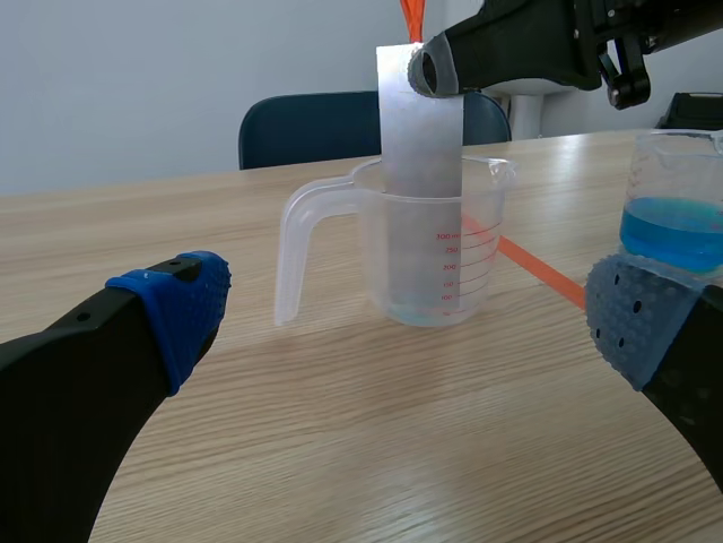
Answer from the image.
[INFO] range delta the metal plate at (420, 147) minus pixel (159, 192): -29.1 centimetres.
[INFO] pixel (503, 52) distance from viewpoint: 19.6 centimetres.
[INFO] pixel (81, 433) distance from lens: 6.7 centimetres.
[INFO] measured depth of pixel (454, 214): 21.9 centimetres.
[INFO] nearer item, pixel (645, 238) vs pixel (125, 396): Pixel (125, 396).
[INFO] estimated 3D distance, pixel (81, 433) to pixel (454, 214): 18.3 centimetres.
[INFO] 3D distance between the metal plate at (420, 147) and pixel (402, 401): 13.0 centimetres.
